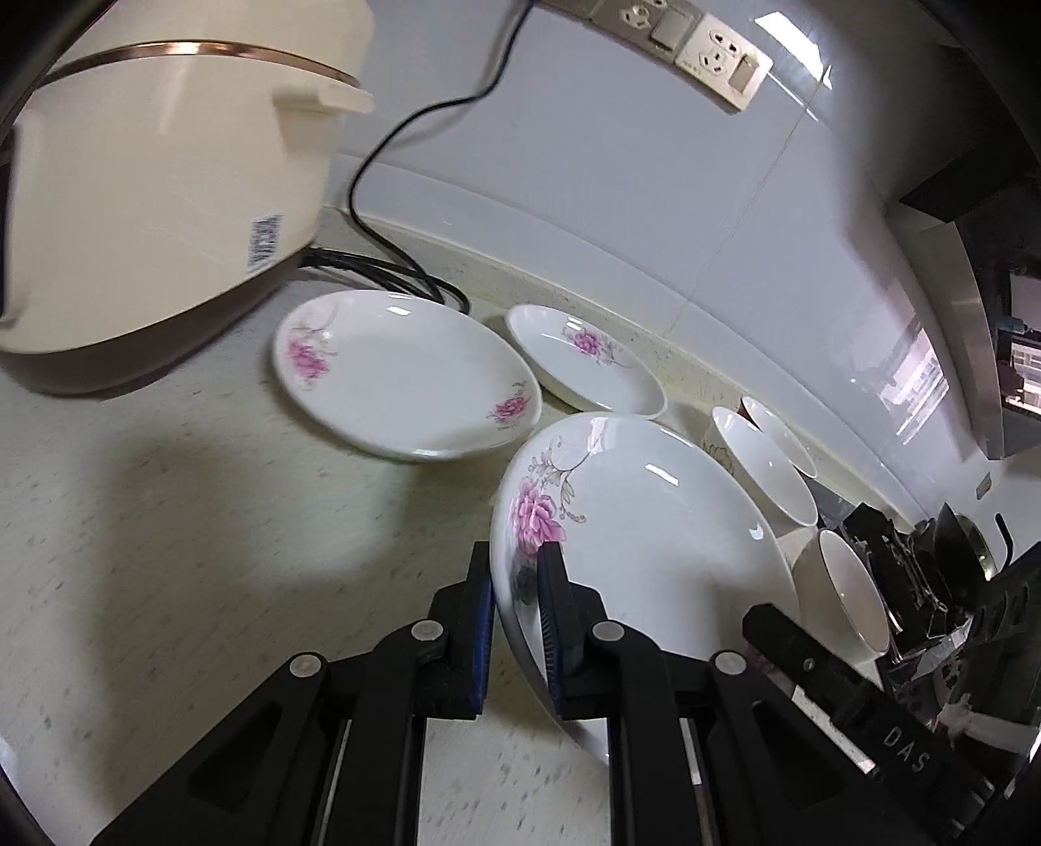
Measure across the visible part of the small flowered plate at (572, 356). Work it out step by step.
True size ≈ 14.0 cm
Edge pixels: (507, 314), (657, 416)
Size in the image = √((657 - 507)² + (416 - 314)²) = 181 px
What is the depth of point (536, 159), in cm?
28.6
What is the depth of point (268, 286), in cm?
18.9
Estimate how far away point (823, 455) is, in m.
0.500
